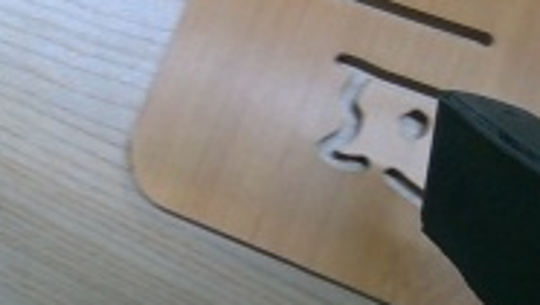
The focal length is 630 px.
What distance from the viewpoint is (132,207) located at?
0.14 metres

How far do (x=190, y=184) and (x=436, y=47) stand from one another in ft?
0.20

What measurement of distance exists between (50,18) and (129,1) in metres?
0.02

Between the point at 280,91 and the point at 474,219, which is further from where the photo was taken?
the point at 280,91

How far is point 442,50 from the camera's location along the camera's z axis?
14.2 cm

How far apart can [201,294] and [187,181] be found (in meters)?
0.02

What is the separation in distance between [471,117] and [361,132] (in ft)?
0.16

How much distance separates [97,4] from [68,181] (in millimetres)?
42

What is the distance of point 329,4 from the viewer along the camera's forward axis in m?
0.14

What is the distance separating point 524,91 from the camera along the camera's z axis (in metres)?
0.14

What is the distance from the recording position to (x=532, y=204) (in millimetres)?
80

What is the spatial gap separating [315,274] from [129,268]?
3.9 centimetres

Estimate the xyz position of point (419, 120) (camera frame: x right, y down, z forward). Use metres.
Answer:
(0.031, -0.007, 0.141)

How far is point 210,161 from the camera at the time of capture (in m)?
0.14

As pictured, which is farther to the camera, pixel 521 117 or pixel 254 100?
pixel 254 100

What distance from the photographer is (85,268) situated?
0.13 meters

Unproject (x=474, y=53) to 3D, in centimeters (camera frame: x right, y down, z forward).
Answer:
(4.3, -2.1, 14.2)

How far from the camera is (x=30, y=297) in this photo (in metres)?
0.13

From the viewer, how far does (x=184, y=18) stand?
0.14m

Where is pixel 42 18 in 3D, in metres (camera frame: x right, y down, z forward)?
(-0.054, -0.031, 0.141)
